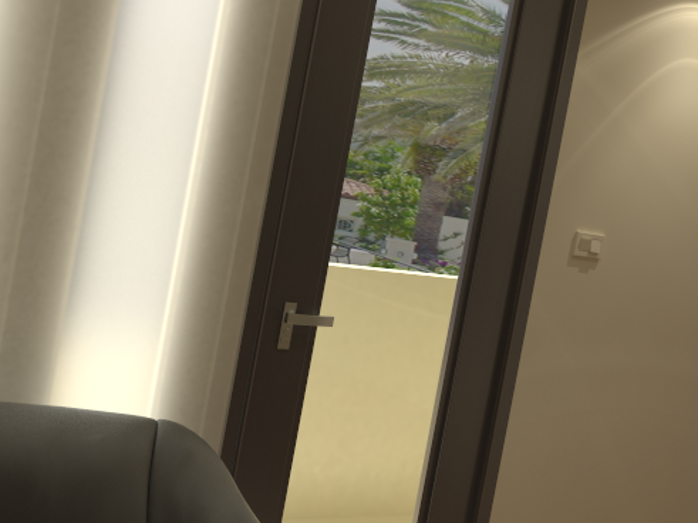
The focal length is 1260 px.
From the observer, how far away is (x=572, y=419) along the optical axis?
416 centimetres

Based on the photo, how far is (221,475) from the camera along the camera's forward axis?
3091 mm

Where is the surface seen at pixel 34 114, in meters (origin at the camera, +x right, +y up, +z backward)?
(-0.72, 0.34, -3.00)

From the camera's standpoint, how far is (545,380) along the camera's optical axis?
160 inches

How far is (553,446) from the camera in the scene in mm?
4131

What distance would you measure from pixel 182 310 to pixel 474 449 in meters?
1.16

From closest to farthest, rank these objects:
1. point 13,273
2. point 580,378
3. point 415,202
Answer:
point 13,273
point 415,202
point 580,378

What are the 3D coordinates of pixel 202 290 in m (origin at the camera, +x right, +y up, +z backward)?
(-0.37, -0.07, -3.31)

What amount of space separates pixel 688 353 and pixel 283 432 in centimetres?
164

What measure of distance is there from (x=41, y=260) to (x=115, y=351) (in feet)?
0.99

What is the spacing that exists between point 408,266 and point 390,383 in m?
0.35

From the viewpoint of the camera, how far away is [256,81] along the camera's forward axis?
3293 mm

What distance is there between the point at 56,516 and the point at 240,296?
0.83 m

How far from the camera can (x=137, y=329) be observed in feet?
10.6

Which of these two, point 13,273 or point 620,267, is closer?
point 13,273

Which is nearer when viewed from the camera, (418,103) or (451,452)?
(418,103)

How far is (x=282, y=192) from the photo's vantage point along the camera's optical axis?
11.2 ft

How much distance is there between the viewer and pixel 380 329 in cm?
374

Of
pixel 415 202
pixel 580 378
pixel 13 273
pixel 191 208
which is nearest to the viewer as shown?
pixel 13 273

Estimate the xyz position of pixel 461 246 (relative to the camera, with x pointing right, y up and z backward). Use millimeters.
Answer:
(344, 46, -3847)

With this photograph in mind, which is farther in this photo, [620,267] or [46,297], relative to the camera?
[620,267]

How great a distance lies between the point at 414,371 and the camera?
151 inches

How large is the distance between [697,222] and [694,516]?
3.66 ft
